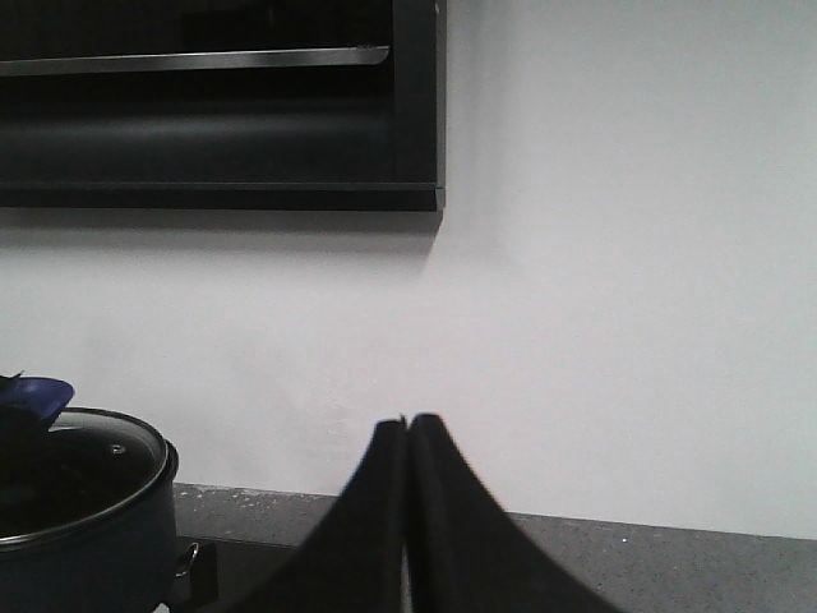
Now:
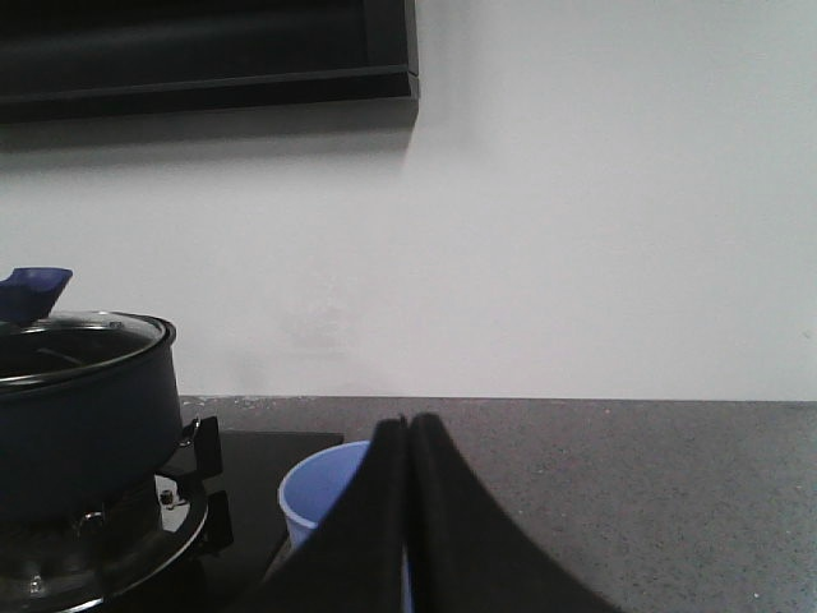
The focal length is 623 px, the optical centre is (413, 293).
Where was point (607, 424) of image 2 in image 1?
[623, 557]
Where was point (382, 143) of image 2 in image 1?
[403, 246]
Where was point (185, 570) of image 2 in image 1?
out of view
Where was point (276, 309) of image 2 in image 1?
[283, 403]
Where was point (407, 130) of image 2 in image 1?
[430, 236]
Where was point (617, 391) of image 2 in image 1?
[633, 514]
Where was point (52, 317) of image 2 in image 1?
[53, 437]
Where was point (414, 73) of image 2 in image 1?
[441, 187]
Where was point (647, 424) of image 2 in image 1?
[666, 560]
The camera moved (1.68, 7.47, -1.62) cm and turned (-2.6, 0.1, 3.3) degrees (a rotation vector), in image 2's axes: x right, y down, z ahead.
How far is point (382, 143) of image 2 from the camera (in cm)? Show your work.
In image 1: (403, 246)
Lens distortion: small
Corrected for the turn = (403, 246) rotated by (2.6, -0.1, -3.3) degrees = (398, 218)
Parallax in y = 218 - 143 = 75 px
Pixels from centre = 218 - 293 = -75 px
Depth = (focal length * move down - pixels from centre * move ahead) / parallax = (623 * 7.47 - (-75) * (-1.62)) / 75 = (4653.81 - 121.5) / 75 = 4532.31 / 75 = 60.4 cm
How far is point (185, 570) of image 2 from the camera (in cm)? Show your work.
In image 1: out of view, so can't triangulate
Estimated depth ≈ 41.1 cm
